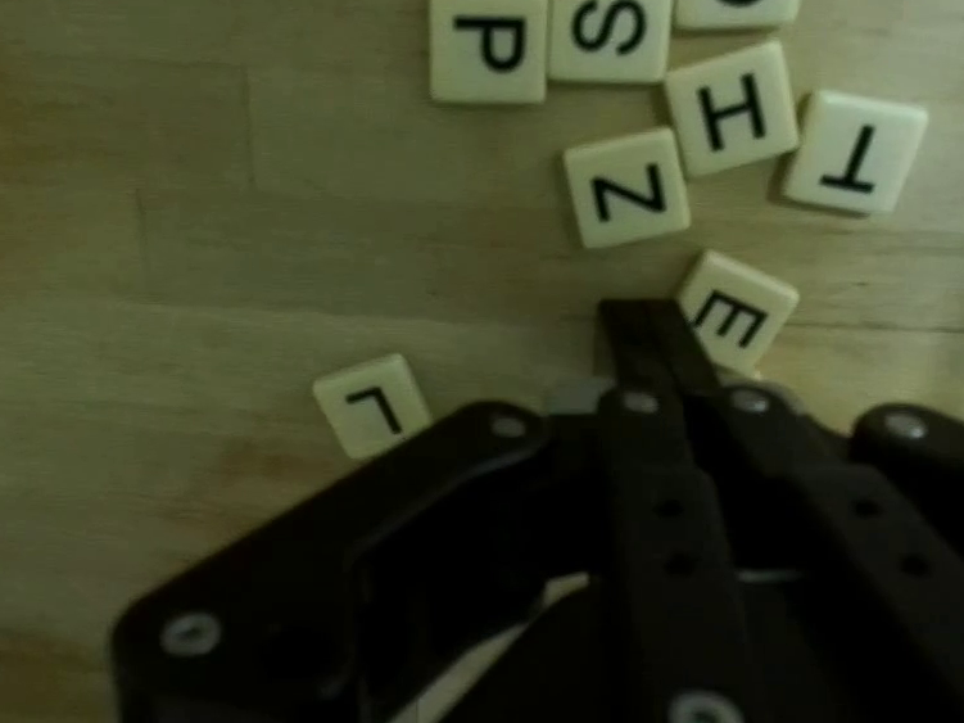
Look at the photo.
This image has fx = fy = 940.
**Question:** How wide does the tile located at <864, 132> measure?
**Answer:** My estimate is 1.9 centimetres.

